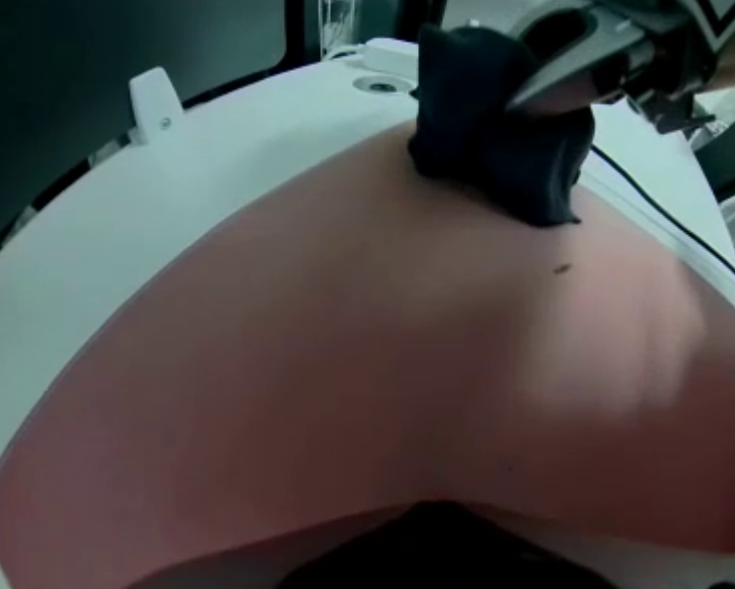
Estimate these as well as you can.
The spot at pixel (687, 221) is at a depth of 23.6 centimeters.
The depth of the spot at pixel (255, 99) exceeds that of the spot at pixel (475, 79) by 13.5 centimeters.
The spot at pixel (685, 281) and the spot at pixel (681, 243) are 7.1 centimeters apart.
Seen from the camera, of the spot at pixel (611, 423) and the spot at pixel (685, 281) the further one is the spot at pixel (685, 281).
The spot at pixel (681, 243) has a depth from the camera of 20.5 centimeters.
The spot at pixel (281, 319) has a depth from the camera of 13.6 centimeters.
